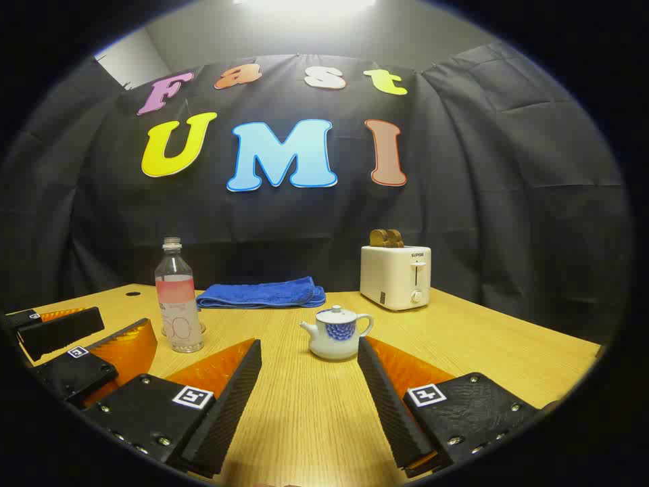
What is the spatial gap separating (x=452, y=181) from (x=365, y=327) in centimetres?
68.9

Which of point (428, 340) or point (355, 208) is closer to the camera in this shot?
point (428, 340)

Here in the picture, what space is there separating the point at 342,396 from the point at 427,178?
819 millimetres

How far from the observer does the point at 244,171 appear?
0.624 m

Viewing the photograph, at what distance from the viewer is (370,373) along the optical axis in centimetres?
10.8

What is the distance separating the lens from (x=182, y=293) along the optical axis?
252 mm

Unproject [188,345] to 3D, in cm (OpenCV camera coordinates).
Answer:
(-20.6, 18.0, 24.9)

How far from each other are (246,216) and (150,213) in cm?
37.5

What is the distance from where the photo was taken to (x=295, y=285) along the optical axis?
62.7 centimetres

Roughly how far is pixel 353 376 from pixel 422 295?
0.299 m

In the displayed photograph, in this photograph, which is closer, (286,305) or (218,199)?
(286,305)

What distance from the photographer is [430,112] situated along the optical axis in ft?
2.398

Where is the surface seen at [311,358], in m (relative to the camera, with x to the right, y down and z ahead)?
(-0.016, 0.193, 0.277)

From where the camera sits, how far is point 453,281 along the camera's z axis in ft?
2.226

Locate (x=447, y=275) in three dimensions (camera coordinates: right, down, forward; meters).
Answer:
(0.450, 0.128, 0.689)

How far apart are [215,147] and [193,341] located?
2.227ft

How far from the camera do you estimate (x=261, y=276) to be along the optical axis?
2.145 feet

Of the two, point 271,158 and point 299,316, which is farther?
point 271,158

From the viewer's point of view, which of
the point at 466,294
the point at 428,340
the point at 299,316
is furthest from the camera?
the point at 466,294

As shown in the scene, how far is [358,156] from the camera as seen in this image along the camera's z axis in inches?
27.21

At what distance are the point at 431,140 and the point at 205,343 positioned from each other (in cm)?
104.9

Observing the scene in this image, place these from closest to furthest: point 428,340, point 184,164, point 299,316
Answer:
point 428,340, point 299,316, point 184,164

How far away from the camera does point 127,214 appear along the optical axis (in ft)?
1.780
